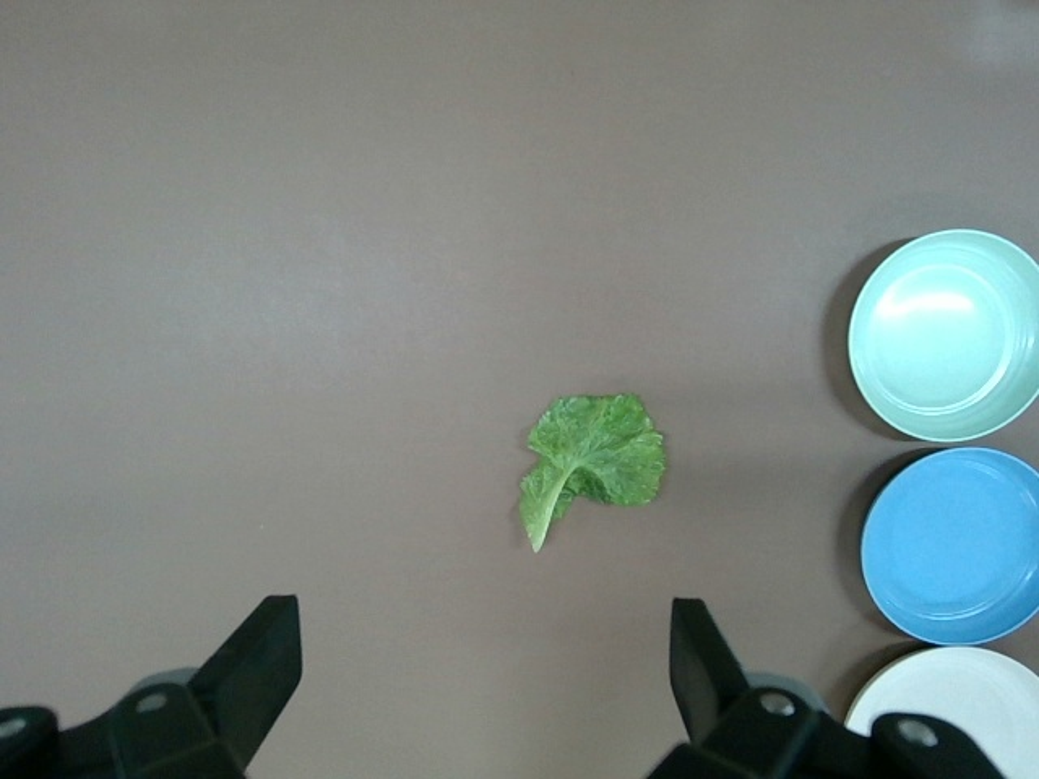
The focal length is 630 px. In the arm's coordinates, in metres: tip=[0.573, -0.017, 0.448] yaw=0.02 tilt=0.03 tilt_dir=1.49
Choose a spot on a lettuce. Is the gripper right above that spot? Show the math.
Lettuce: pixel (596, 442)
Spot straight below the gripper: (513, 434)
Error right in the picture: about 0.079 m
Error up in the picture: about -0.008 m
Picture right, in the arm's axes = (cos(yaw), sin(yaw)) = (cos(0.02), sin(0.02)) = (1.000, 0.020)
Picture up, in the arm's axes = (-sin(yaw), cos(yaw)) = (-0.020, 1.000)
Move = error right * picture right + error up * picture up = 0.079 * (1.000, 0.020) + (-0.008) * (-0.020, 1.000) = (0.079, -0.006) m
Goal = tip + move = (0.573, -0.017) + (0.079, -0.006) = (0.652, -0.023) m
Length of the move = sqrt(0.079^2 + (-0.006)^2) = 0.079 m
Lined up (within 0.02 m)? 0.079 >= 0.02, so no
